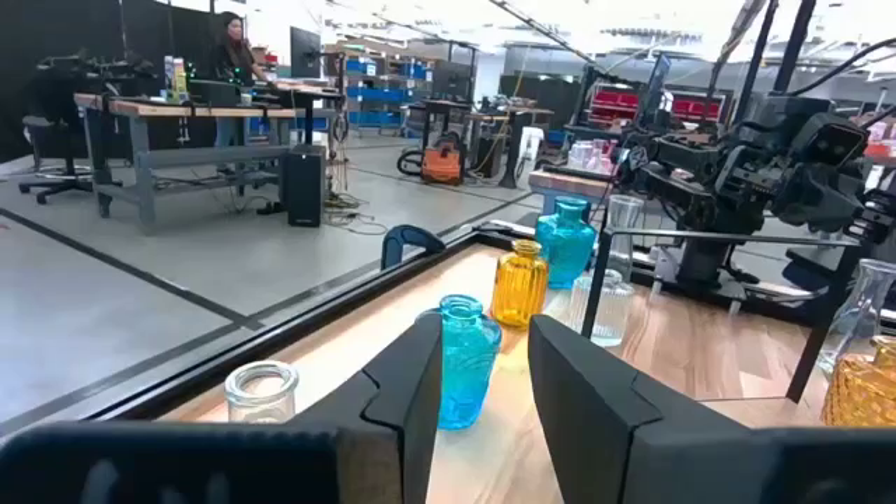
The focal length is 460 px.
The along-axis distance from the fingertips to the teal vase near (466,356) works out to 19cm.
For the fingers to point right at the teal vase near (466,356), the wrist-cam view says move down.
